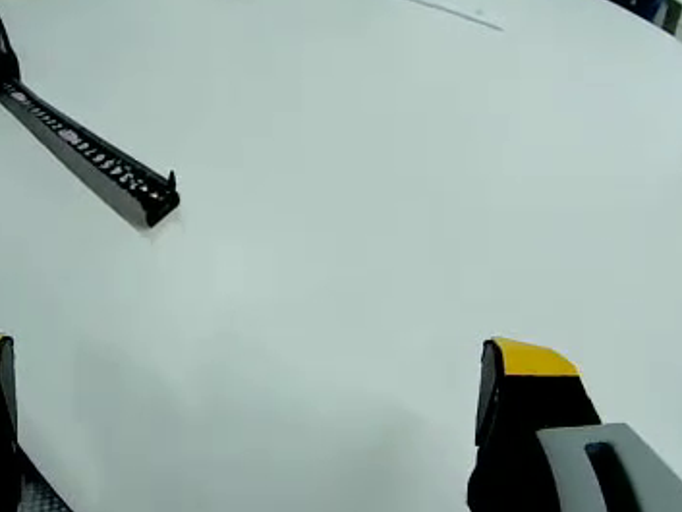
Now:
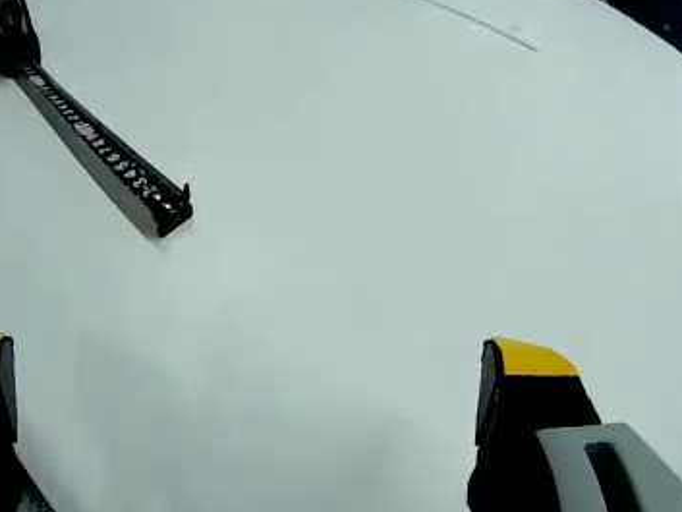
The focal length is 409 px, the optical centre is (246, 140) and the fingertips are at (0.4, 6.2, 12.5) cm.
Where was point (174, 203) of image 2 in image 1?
[161, 192]
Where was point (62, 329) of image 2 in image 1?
[60, 335]
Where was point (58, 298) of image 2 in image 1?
[54, 295]
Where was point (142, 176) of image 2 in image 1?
[127, 172]
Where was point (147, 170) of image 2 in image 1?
[133, 166]
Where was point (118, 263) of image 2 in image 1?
[110, 260]
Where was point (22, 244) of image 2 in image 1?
[14, 247]
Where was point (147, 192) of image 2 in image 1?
[134, 185]
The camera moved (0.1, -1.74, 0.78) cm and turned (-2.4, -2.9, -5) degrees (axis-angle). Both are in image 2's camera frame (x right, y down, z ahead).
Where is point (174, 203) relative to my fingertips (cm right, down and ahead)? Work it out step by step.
Match in image 1: (161, 192)
Lens distortion: small
Without the rotation = (161, 192) rotated by (2.4, 2.9, 5) degrees = (179, 168)
Disparity in y = 168 − 203 = -35 px
Pixels from centre = 168 − 140 = 28 px
Depth = (focal length × move down − pixels from centre × move ahead) / disparity = (409 × (-1.74) − 28 × 0.78) / (-35) = (-711.66 − 21.84) / (-35) = -733.5 / (-35) = 21.0 cm
Right of the camera = (x − centre x) × depth / focal length = (174 − 246) × 21.0 / 409 = -3.7 cm
Down from the camera = (y − centre y) × depth / focal length = (203 − 140) × 21.0 / 409 = 3.2 cm
Offset = (right, down, depth) − fingertips = (-3.7, 3.2, 21.0) − (0.4, 6.2, 12.5) = (-4.1, -3.0, 8.5) cm
Would the fingertips close on that exact spot? no
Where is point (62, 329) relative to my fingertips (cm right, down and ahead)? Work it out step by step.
Match in image 1: (60, 335)
Lens distortion: too large to triangulate
Depth by eye ≈ 16.5 cm
Right of the camera ≈ -8.7 cm
Down from the camera ≈ 8.9 cm
Offset = (right, down, depth) − fingertips = (-8.7, 8.9, 16.5) − (0.4, 6.2, 12.5) = (-9.1, 2.7, 4.0) cm
Would the fingertips close on that exact spot? no
